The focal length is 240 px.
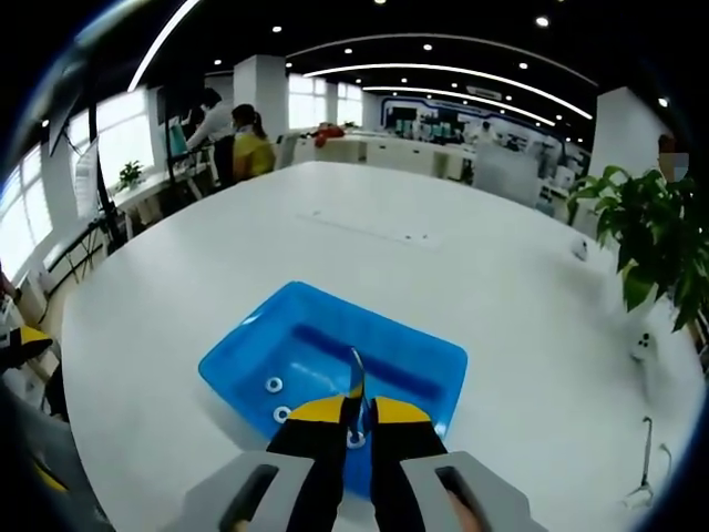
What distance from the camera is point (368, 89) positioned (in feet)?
15.12

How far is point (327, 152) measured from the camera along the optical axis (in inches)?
105.75

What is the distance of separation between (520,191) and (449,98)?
5.09m

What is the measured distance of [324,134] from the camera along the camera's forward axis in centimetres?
258.0

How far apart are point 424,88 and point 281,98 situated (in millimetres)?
3430

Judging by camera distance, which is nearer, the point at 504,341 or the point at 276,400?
the point at 276,400

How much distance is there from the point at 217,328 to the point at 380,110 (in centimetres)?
664.3

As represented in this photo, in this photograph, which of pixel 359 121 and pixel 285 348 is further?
pixel 359 121

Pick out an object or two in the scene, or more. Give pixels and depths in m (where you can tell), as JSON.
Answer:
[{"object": "potted plant", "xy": [647, 249]}, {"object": "tweezers", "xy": [356, 382]}, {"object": "blue container", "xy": [320, 333], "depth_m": 0.224}]

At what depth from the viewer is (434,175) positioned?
7.845 ft

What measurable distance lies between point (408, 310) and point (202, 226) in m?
0.49

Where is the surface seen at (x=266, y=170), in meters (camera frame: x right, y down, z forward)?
(-0.712, -0.873, 1.580)

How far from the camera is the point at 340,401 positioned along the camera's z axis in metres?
0.09

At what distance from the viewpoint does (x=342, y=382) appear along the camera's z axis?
0.19m

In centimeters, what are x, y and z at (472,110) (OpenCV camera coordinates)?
(269.0, -403.5, 390.5)

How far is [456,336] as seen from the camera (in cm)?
23.4

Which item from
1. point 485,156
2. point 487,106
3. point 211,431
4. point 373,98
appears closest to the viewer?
point 211,431

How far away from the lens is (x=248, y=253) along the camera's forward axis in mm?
354
